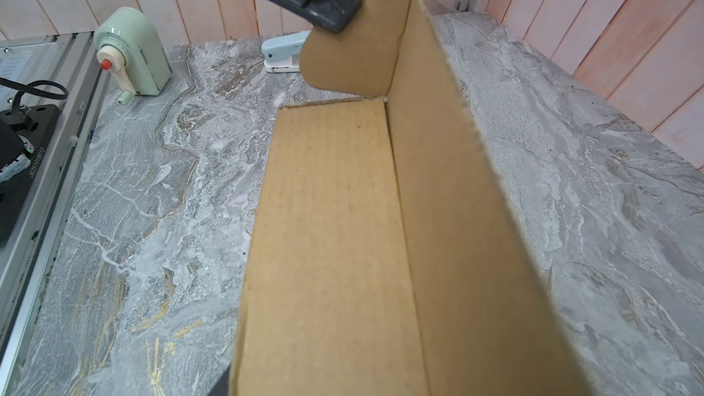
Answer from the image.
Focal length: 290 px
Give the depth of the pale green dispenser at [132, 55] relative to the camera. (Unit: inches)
~14.8 in.
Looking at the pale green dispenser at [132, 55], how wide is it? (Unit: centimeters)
~8.2 cm.
